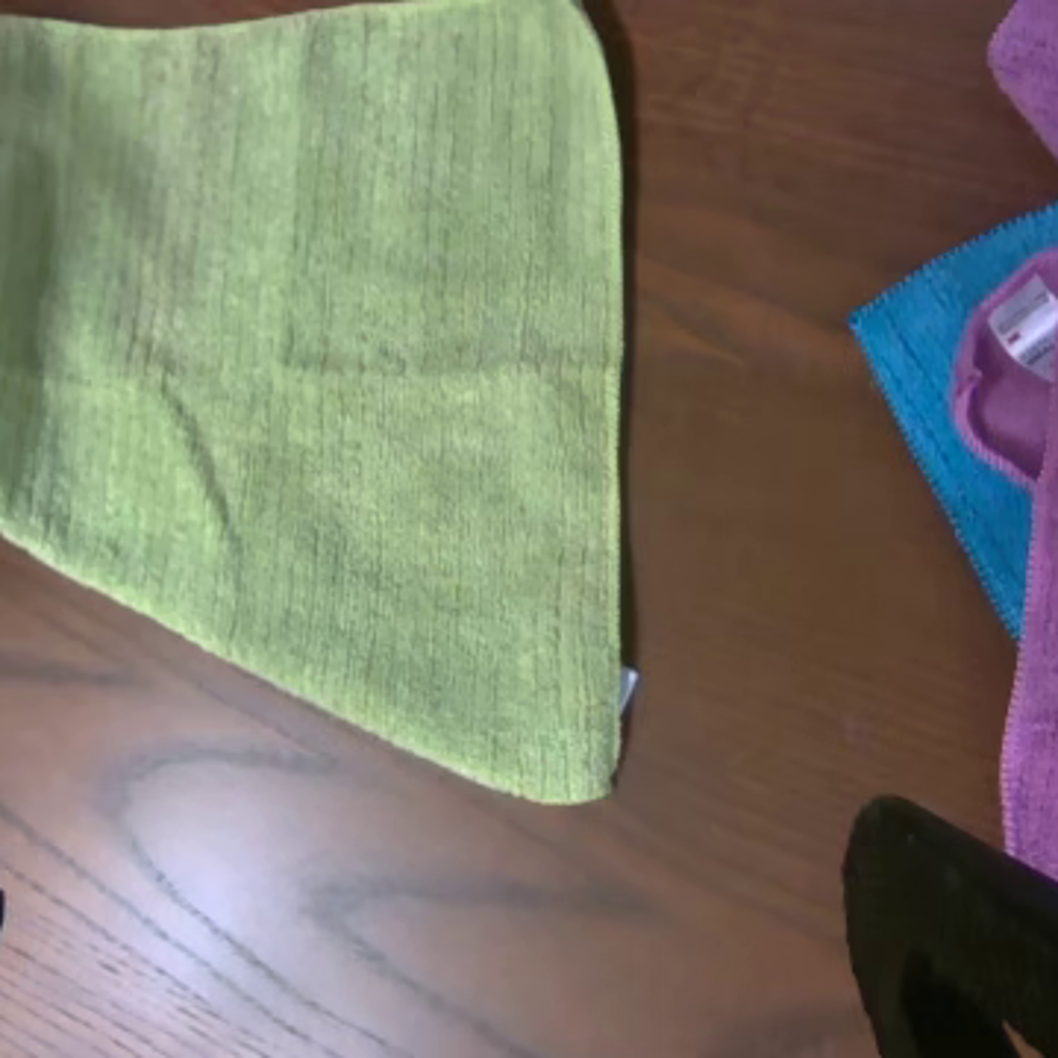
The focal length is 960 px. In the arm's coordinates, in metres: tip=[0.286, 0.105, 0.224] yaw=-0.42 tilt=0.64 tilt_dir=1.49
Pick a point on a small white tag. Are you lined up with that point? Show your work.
Small white tag: pixel (1024, 321)
Spot straight below the gripper: (573, 747)
Error right in the picture ≈ 0.138 m
Error up in the picture ≈ 0.128 m
Picture right, in the arm's axes = (cos(yaw), sin(yaw)) = (cos(-0.42), sin(-0.42)) = (0.913, -0.408)
Picture up, in the arm's axes = (-sin(yaw), cos(yaw)) = (0.408, 0.913)
Move = error right * picture right + error up * picture up = 0.138 * (0.913, -0.408) + 0.128 * (0.408, 0.913) = (0.178, 0.061) m
Target = tip + move = (0.286, 0.105) + (0.178, 0.061) = (0.464, 0.166) m
Distance to move = sqrt(0.178^2 + 0.061^2) = 0.188 m
Lined up (within 0.02 m)? 0.188 >= 0.02, so no
